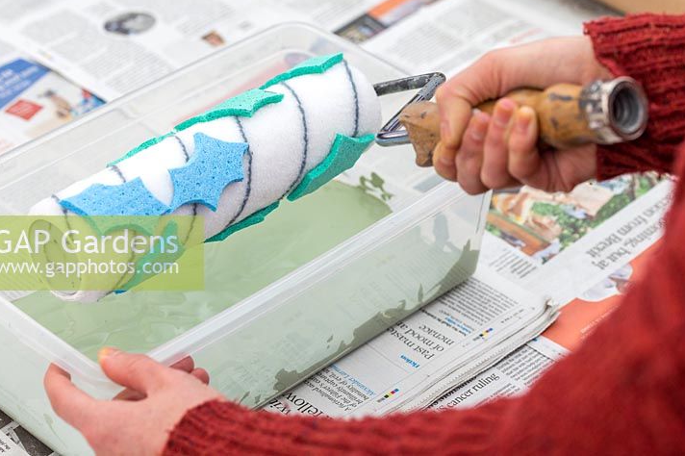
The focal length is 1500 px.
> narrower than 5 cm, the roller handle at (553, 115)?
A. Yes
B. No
A
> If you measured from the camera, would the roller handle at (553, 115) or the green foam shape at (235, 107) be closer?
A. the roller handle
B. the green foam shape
A
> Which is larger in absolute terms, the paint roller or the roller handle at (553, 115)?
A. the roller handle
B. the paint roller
B
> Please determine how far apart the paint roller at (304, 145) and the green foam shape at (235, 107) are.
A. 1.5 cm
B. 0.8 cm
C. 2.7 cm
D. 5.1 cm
D
